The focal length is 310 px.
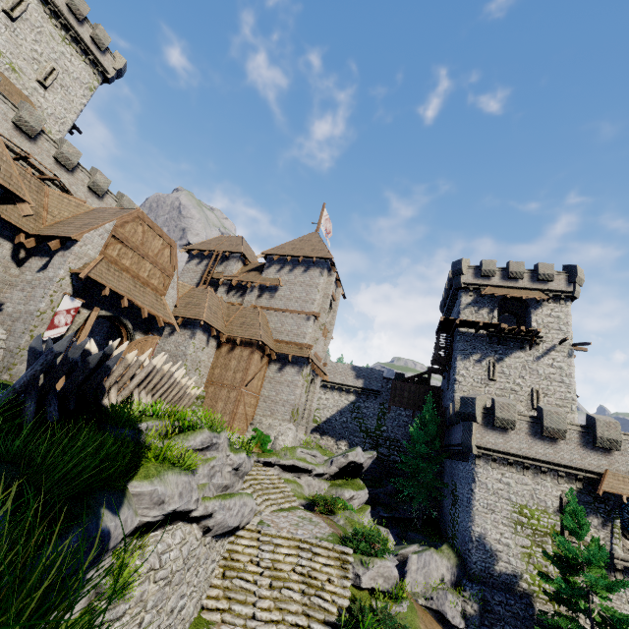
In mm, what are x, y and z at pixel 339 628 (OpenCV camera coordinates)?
(834, 10445, 10461)

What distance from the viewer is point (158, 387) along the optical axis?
11531 millimetres

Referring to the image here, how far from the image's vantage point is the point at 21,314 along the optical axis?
40.5 ft

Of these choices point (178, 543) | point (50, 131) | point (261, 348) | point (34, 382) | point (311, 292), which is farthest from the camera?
point (50, 131)

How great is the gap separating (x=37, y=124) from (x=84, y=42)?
1451 cm

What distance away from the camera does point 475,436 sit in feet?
74.5

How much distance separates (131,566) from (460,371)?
29547 millimetres

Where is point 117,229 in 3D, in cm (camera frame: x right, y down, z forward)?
(-928, -400, 1480)

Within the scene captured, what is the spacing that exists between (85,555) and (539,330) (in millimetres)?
32818

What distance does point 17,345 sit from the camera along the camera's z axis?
1174cm

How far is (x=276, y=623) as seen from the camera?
33.9 ft

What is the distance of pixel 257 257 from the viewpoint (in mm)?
29312

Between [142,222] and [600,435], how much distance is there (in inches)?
1209

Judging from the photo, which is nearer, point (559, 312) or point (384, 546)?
point (384, 546)

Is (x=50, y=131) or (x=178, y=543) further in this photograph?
(x=50, y=131)

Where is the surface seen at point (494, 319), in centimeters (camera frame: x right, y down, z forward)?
(1778, 53, 3100)

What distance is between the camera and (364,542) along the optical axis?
14.1m

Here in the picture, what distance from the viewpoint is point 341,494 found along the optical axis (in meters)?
23.2

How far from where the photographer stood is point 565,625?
15984 mm

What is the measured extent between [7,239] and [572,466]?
111 ft

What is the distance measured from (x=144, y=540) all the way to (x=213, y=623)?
520cm

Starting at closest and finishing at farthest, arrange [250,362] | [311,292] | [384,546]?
[384,546] < [250,362] < [311,292]

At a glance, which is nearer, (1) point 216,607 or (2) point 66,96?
(1) point 216,607
